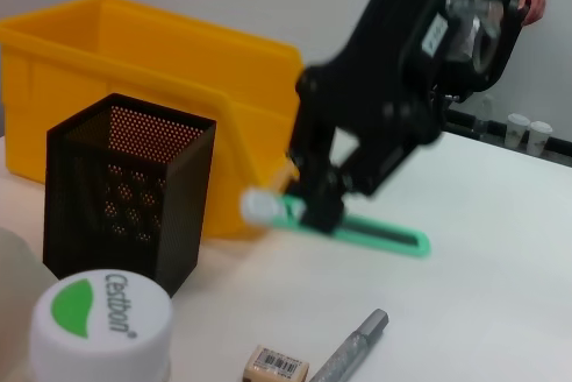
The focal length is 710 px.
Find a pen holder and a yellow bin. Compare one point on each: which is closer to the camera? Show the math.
Pen holder: pixel (129, 161), depth ≈ 38.0 cm
Yellow bin: pixel (74, 52), depth ≈ 47.4 cm
Compare the depths: 38.0 < 47.4
Closer: pen holder
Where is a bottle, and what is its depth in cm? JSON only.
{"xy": [100, 332], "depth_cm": 15.8}
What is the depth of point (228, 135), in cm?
46.5
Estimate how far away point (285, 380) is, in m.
0.385
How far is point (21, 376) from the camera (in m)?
0.313
